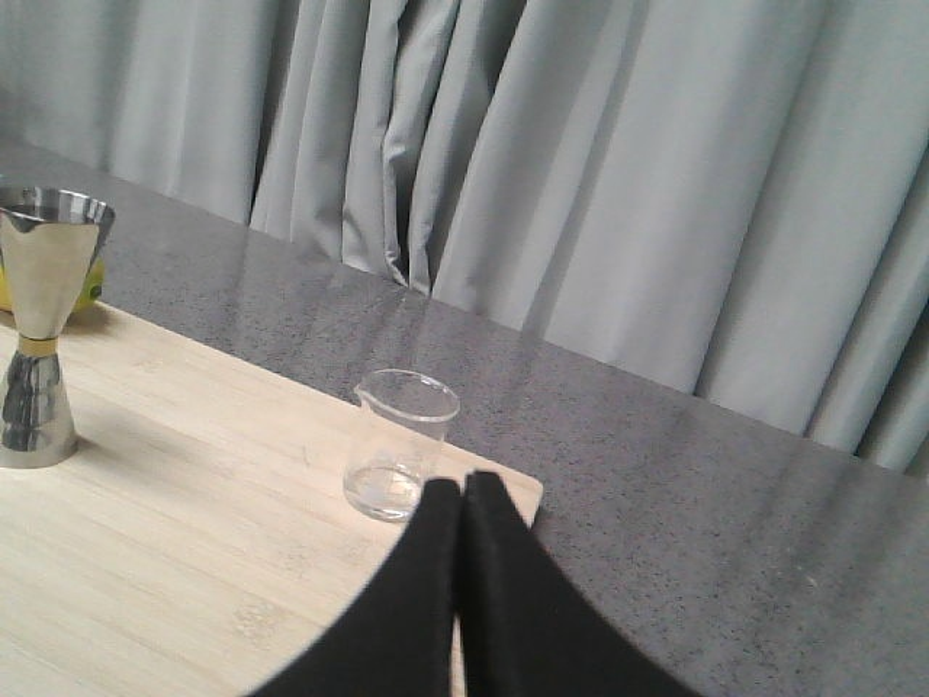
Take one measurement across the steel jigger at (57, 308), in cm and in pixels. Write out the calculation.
Physical size ≈ 12.2 cm
Edges: (57, 190), (57, 462)
Apparent size = 462 - 190 = 272 px
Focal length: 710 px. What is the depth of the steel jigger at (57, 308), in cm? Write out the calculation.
Distance = focal length × physical size / apparent size = 710 × 12.2 / 272 = 31.8 cm
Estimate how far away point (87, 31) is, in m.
0.819
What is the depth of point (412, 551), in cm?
8.9
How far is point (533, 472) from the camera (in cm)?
48.6
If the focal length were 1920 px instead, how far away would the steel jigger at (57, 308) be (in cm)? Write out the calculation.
Distance = focal length × physical size / apparent size = 1920 × 12.2 / 272 = 86.1 cm
